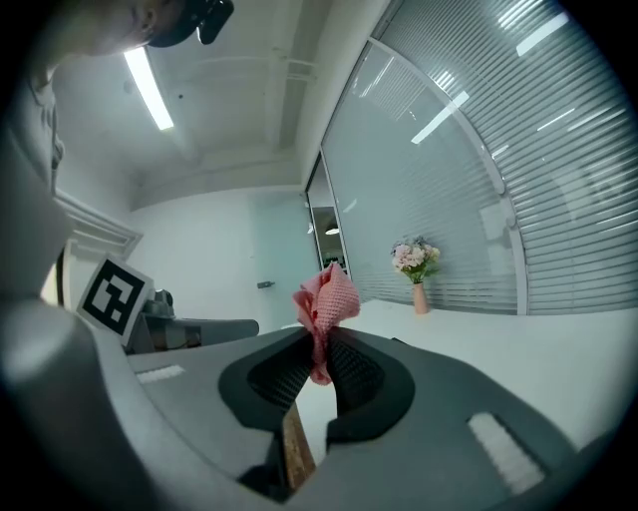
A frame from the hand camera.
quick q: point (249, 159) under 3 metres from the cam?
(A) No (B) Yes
B
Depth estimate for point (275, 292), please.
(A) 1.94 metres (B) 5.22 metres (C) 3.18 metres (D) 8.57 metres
A
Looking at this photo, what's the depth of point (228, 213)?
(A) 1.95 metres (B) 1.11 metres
A
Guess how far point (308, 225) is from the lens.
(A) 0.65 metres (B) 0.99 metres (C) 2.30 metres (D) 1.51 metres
C
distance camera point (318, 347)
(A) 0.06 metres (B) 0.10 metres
B
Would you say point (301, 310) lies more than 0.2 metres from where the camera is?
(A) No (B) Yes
A
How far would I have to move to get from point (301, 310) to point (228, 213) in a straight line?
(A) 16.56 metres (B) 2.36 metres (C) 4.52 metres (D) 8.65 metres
B
